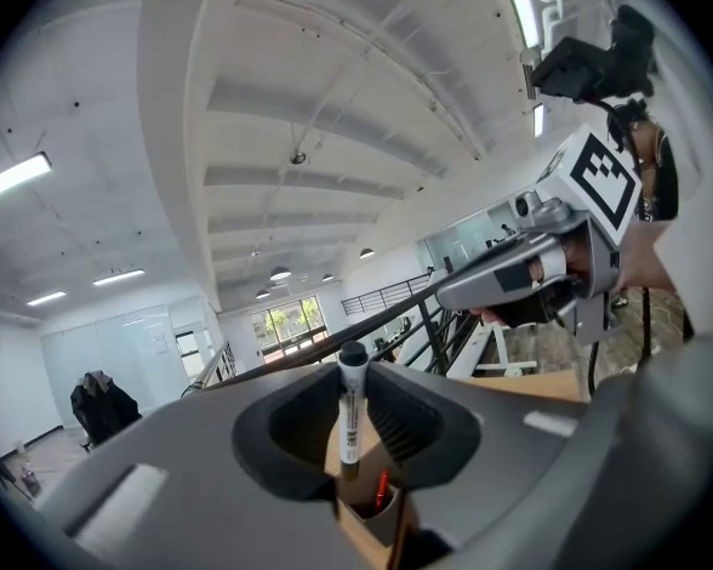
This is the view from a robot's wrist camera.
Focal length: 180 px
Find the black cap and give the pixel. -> (353, 354)
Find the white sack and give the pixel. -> Not in view.
